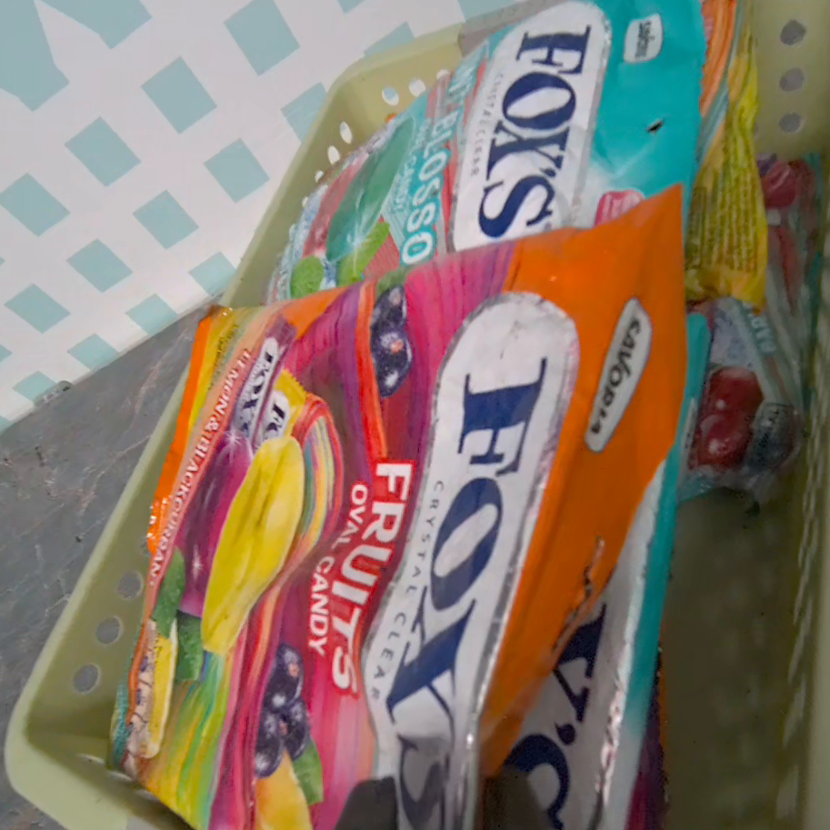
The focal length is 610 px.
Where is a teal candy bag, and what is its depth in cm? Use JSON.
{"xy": [558, 125], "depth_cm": 16.1}
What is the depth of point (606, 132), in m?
0.155
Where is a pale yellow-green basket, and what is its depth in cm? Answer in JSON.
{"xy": [765, 576], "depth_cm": 18.6}
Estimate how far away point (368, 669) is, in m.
0.104
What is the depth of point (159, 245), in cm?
42.9
